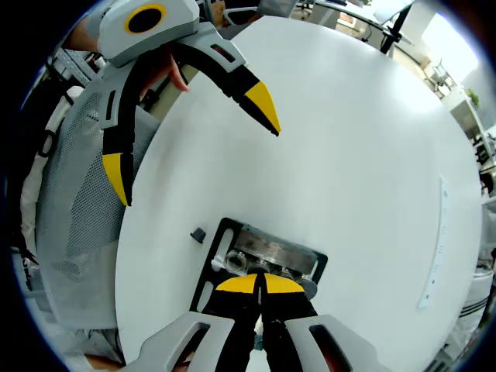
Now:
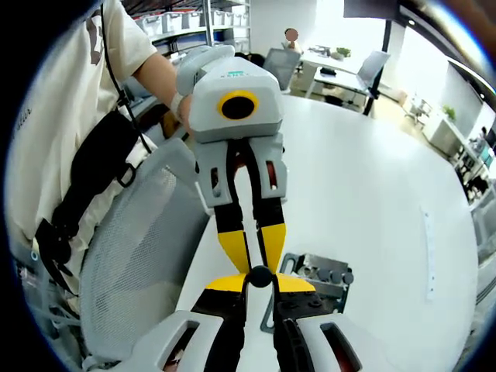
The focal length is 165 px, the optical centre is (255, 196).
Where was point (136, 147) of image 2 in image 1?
[57, 108]
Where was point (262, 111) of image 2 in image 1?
moved
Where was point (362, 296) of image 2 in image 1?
[335, 299]
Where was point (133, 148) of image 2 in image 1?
[54, 111]
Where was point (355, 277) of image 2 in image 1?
[331, 271]
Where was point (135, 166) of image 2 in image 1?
[54, 129]
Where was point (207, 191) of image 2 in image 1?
moved
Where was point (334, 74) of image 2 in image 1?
[345, 6]
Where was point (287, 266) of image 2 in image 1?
[222, 239]
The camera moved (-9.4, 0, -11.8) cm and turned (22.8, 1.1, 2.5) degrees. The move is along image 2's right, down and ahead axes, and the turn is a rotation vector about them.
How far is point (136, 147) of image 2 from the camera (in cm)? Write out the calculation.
In image 1: (57, 108)
Lens distortion: too large to triangulate
Depth: about 22.3 cm
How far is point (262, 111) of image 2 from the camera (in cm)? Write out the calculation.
In image 1: it moved, so can't triangulate
Depth: about 11.3 cm
